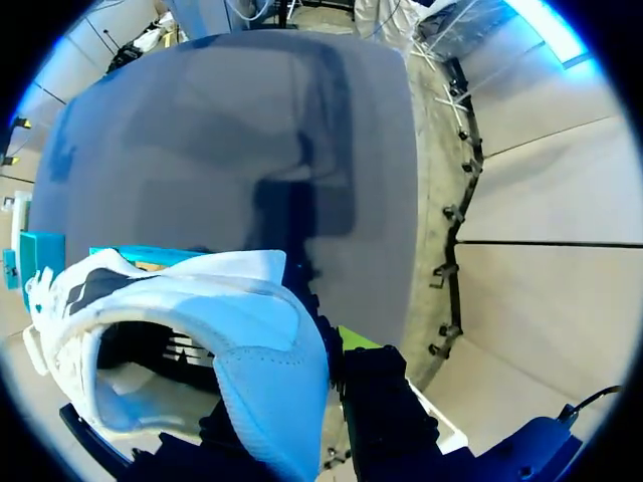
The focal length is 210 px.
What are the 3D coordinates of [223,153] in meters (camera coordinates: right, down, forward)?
(-0.188, -0.181, 0.356)

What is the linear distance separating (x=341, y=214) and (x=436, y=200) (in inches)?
44.86

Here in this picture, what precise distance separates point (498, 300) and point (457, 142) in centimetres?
121.2

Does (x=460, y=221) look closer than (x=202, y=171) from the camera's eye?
No

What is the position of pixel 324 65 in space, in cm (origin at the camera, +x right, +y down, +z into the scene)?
(1.0, -43.6, 37.7)

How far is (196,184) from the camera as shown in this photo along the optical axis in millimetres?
350

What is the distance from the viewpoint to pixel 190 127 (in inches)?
13.49

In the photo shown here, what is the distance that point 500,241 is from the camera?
781mm

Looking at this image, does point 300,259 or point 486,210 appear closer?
point 300,259

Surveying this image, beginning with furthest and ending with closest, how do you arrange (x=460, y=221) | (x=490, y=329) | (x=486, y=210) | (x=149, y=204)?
(x=460, y=221)
(x=486, y=210)
(x=490, y=329)
(x=149, y=204)

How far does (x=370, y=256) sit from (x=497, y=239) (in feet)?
3.00

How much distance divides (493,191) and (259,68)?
1402 millimetres

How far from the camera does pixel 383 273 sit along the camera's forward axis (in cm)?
40.1

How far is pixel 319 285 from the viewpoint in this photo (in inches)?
15.15

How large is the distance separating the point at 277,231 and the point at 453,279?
1.37 meters

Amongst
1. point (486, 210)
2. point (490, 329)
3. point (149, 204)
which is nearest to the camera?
point (149, 204)

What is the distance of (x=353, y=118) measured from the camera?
1.274ft

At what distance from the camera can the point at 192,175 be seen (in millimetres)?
348

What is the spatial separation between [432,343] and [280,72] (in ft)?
5.52

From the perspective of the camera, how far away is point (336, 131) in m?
0.38

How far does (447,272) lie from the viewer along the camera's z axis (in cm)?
117.2

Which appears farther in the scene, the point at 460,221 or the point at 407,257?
the point at 460,221

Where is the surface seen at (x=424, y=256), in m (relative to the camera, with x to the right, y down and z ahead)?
(0.658, 0.067, 1.223)
